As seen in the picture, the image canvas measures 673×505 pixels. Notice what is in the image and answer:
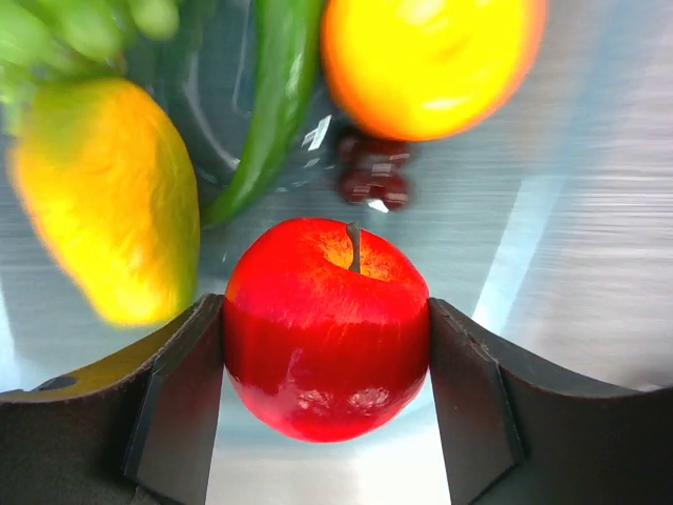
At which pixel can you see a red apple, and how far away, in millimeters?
(327, 359), 114 millimeters

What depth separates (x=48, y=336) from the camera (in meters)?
0.245

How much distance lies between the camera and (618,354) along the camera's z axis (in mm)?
274

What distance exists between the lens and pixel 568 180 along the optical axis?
23.6 cm

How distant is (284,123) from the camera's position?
0.182 meters

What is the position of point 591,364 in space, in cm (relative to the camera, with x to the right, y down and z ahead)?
(17.1, 7.4, 27.5)

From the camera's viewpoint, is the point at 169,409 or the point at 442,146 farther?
the point at 442,146

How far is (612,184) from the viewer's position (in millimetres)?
238

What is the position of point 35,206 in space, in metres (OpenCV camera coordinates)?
(-0.120, -0.019, 0.162)

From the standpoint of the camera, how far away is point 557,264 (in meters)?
0.251

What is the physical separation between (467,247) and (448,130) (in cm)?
9.1

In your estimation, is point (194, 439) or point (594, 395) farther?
point (194, 439)

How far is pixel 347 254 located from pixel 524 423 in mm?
79

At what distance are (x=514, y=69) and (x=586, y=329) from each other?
0.186 m

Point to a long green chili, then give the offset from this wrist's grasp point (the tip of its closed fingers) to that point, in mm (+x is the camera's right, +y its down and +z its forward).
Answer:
(268, 105), offset (-26, -83, 29)

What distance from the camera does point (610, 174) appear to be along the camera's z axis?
0.774 feet

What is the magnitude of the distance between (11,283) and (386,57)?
23.8 cm

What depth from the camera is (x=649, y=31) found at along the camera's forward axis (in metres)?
0.214

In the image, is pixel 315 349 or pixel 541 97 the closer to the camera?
pixel 315 349

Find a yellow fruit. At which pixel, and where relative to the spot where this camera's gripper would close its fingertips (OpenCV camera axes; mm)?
(106, 201), offset (-86, -39, 10)
